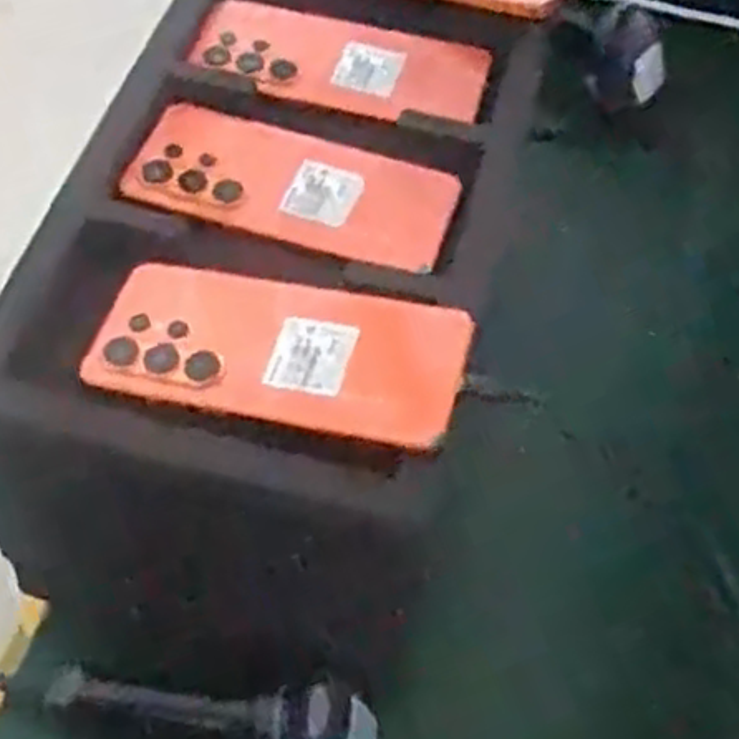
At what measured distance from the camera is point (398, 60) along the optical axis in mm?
649

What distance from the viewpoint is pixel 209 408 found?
490 millimetres

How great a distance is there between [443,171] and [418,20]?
5.01 inches

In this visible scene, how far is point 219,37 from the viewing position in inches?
25.36

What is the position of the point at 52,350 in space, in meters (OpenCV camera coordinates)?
(-0.144, -0.009, 0.503)

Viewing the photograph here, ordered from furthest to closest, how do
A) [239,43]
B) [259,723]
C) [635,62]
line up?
[635,62], [239,43], [259,723]

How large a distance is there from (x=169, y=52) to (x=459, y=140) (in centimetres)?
17.7

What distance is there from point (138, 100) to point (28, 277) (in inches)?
5.47

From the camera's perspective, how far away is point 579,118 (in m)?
0.715

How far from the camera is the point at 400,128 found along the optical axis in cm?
61.5

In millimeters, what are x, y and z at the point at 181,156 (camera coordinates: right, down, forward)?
(-100, -114, 590)

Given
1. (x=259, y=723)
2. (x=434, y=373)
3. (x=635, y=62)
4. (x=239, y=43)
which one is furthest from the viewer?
(x=635, y=62)

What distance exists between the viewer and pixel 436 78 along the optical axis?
632 mm

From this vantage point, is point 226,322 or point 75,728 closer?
point 226,322

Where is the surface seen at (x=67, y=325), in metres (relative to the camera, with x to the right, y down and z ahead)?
(-0.141, -0.020, 0.514)

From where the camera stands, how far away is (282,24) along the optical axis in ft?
2.163

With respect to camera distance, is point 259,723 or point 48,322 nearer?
point 48,322

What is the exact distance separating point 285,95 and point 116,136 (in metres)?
0.100

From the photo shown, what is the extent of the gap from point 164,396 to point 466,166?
0.213 meters

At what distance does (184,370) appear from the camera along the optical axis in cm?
50.0

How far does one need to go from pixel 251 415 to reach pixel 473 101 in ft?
0.786

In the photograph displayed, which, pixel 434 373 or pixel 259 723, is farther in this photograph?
pixel 259 723

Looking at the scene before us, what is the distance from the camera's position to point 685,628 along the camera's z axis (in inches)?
23.90
